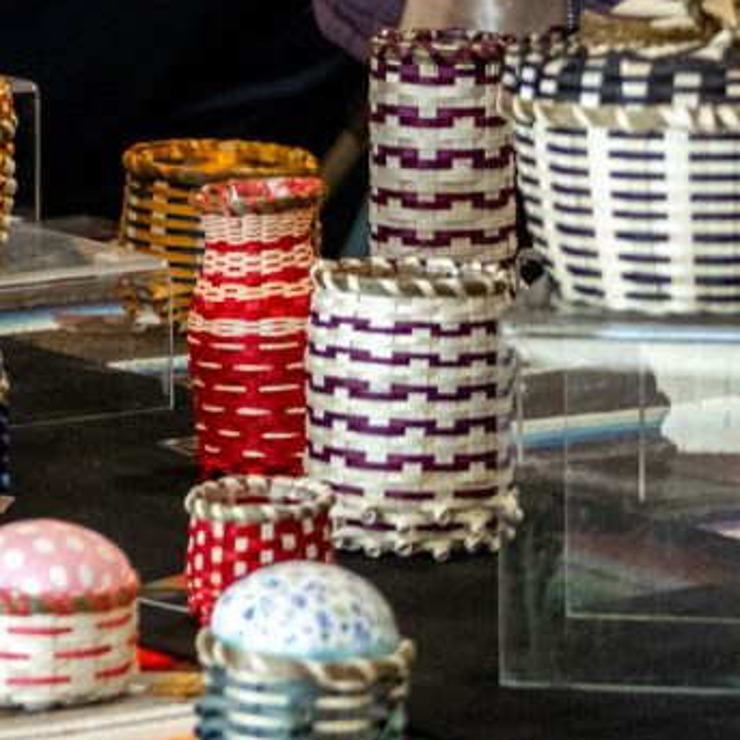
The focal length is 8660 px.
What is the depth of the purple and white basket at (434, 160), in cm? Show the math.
Opposite edges: (443, 33), (443, 259)
Real span ≈ 11.8 cm
Span in the image = 259 - 33 = 226 px
Depth = focal length · real span / span in the image = 8660 · 11.8 / 226 = 452.2 cm
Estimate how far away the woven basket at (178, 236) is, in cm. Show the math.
Opposite edges: (124, 172), (320, 172)
Real span ≈ 11.1 cm
Span in the image = 320 - 124 = 196 px
Depth = focal length · real span / span in the image = 8660 · 11.1 / 196 = 490.4 cm
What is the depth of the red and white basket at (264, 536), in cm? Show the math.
Opposite edges: (185, 549), (335, 550)
Real span ≈ 7.3 cm
Span in the image = √((335 - 185)² + (550 - 549)²) = 150 px
Depth = focal length · real span / span in the image = 8660 · 7.3 / 150 = 421.5 cm
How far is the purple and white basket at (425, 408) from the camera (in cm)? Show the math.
Opposite edges: (412, 258), (412, 558)
Real span ≈ 15.0 cm
Span in the image = 558 - 258 = 300 px
Depth = focal length · real span / span in the image = 8660 · 15.0 / 300 = 433.0 cm
